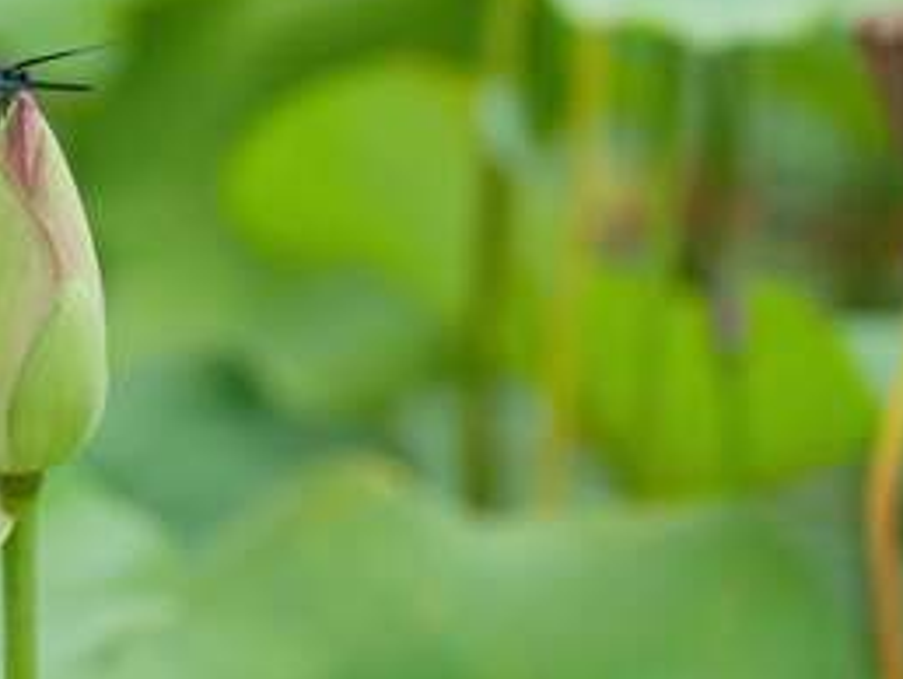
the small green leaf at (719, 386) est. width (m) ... 0.12
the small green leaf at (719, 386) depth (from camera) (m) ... 1.83
